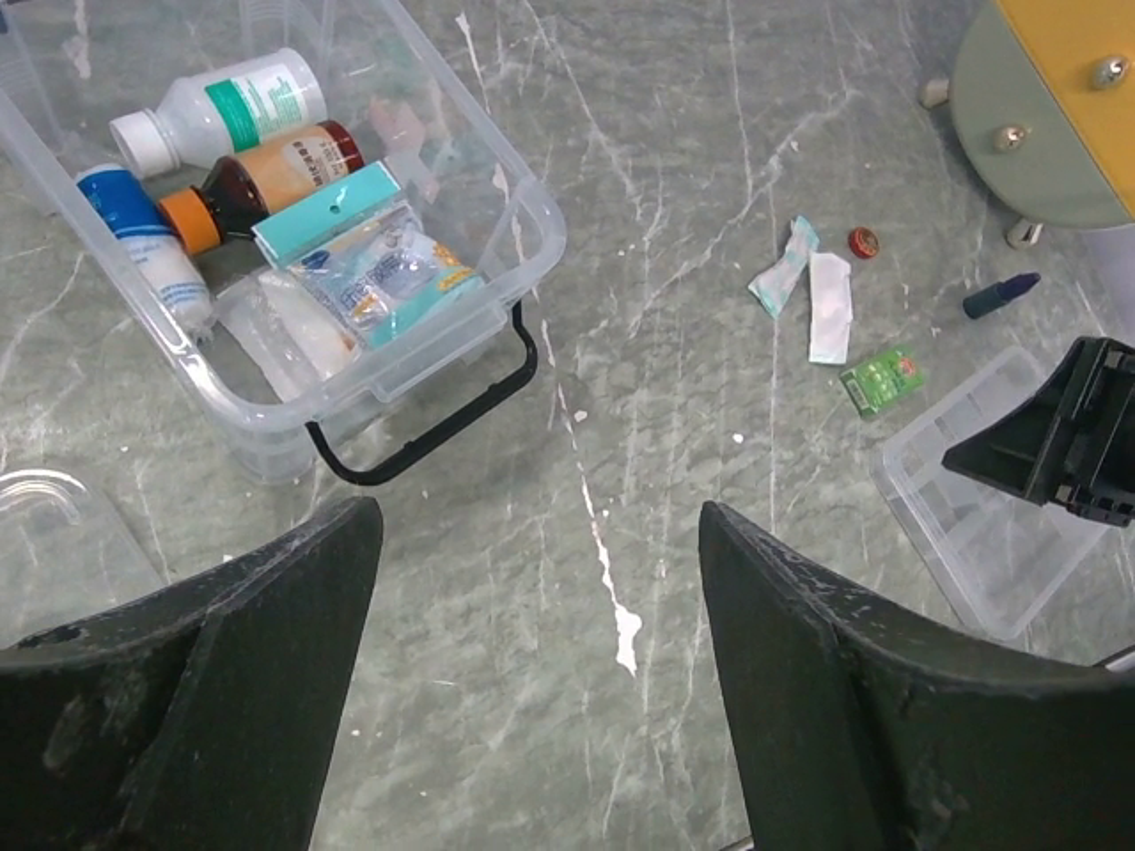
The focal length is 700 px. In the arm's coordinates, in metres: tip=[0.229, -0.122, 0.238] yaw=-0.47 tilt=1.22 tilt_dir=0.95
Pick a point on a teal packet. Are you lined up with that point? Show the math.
Teal packet: pixel (364, 249)
Going straight down, the gripper lands at: (400, 598)
Error right in the picture ≈ -0.039 m
Error up in the picture ≈ 0.167 m
Picture right, in the arm's axes = (cos(yaw), sin(yaw)) = (cos(-0.47), sin(-0.47)) = (0.892, -0.453)
Picture up, in the arm's axes = (-sin(yaw), cos(yaw)) = (0.453, 0.892)
Move = error right × picture right + error up × picture up = -0.039 × (0.892, -0.453) + 0.167 × (0.453, 0.892) = (0.041, 0.167) m
Goal = tip + move = (0.229, -0.122) + (0.041, 0.167) = (0.270, 0.045) m
Length of the move = √(0.041² + 0.167²) = 0.172 m
Lined up (within 0.02 m)? 0.172 ≥ 0.02, so no
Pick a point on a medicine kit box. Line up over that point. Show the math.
Medicine kit box: pixel (532, 215)
Going straight down, the gripper lands at: (400, 598)
Error right in the picture ≈ 0.025 m
Error up in the picture ≈ 0.155 m
Picture right, in the arm's axes = (cos(yaw), sin(yaw)) = (cos(-0.47), sin(-0.47)) = (0.892, -0.453)
Picture up, in the arm's axes = (-sin(yaw), cos(yaw)) = (0.453, 0.892)
Move = error right × picture right + error up × picture up = 0.025 × (0.892, -0.453) + 0.155 × (0.453, 0.892) = (0.093, 0.127) m
Goal = tip + move = (0.229, -0.122) + (0.093, 0.127) = (0.322, 0.005) m
Length of the move = √(0.093² + 0.127²) = 0.157 m
Lined up already (within 0.02 m)? 0.157 ≥ 0.02, so no
